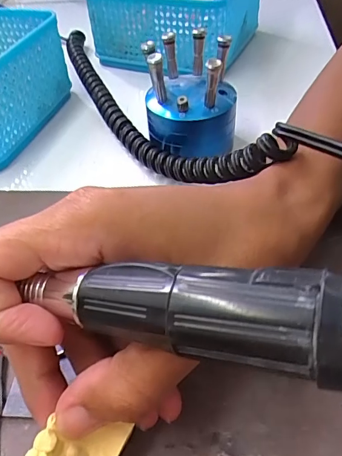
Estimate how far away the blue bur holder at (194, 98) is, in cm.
26.9
